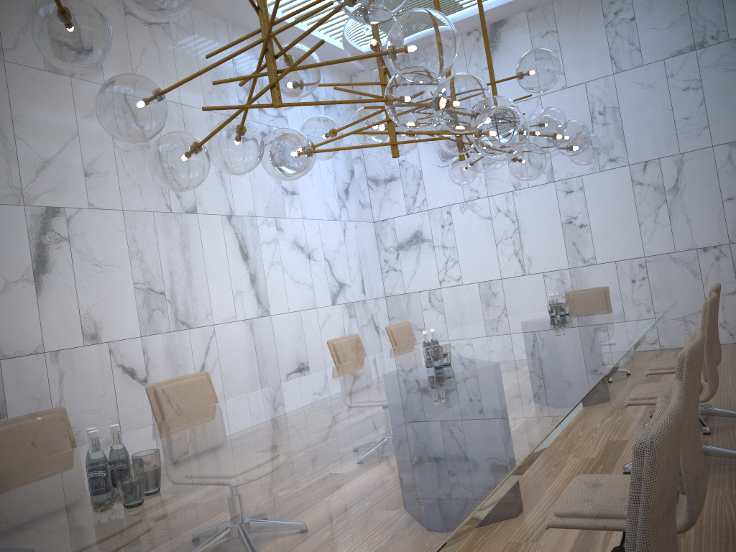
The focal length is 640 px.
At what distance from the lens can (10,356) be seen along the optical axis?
16.7 feet

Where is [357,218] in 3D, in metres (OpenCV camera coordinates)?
(-0.17, -0.91, 10.12)

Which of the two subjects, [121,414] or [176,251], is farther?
[176,251]

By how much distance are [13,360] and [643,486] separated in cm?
520

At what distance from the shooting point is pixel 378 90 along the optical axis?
1039 centimetres

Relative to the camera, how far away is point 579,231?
8923 millimetres

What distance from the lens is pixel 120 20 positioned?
21.6ft

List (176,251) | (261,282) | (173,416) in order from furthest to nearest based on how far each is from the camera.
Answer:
1. (261,282)
2. (176,251)
3. (173,416)

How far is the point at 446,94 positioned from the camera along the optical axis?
2.88m

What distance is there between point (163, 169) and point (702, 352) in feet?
7.51

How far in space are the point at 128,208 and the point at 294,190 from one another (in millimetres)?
2860

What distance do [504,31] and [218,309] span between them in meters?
5.80

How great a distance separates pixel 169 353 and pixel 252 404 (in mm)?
3458

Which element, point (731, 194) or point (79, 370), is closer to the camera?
point (79, 370)

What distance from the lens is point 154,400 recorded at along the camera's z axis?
3.58 metres

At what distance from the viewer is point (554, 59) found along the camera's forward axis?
13.3 feet

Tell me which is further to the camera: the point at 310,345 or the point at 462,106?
the point at 310,345

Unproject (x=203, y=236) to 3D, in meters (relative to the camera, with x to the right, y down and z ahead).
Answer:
(-1.84, -0.44, 7.12)

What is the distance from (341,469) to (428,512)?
479 mm

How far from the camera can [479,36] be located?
9.50 metres

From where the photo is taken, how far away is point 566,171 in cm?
898

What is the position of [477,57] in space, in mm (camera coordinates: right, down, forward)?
(1640, -3263, 9536)

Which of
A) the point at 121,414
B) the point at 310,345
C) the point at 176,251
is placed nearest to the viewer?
the point at 121,414
